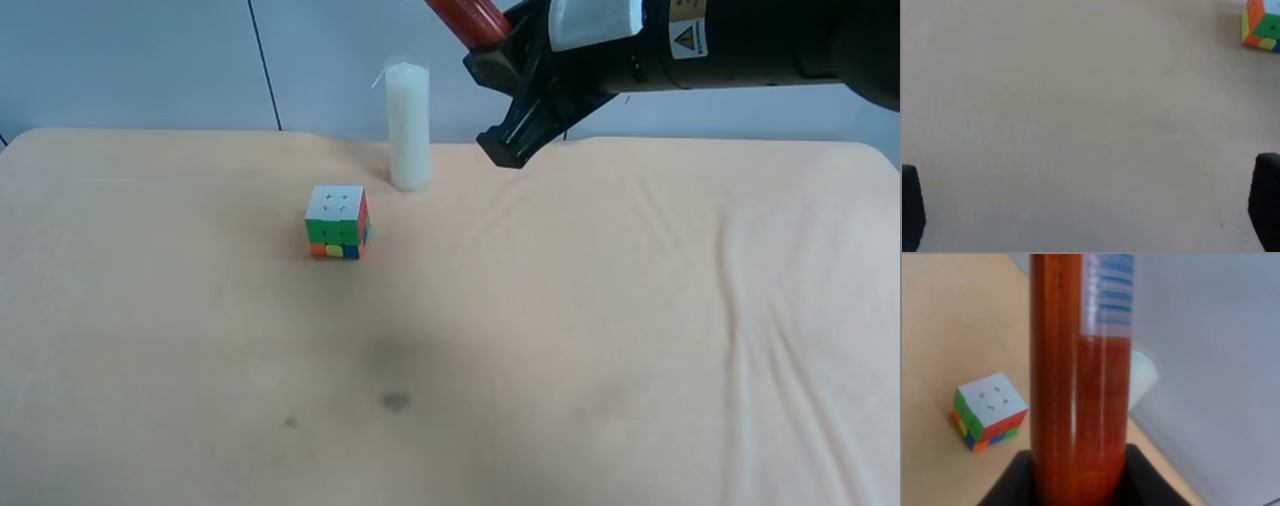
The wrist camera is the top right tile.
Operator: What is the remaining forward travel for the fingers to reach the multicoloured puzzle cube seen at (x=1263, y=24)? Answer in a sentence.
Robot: The forward offset of the multicoloured puzzle cube seen at (x=1263, y=24) from the gripper's fingertips along the tool axis is 34.8 cm.
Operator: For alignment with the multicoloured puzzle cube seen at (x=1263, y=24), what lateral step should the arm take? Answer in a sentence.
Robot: The sideways correction needed to align the end effector with the multicoloured puzzle cube seen at (x=1263, y=24) is 21.3 cm to the right.
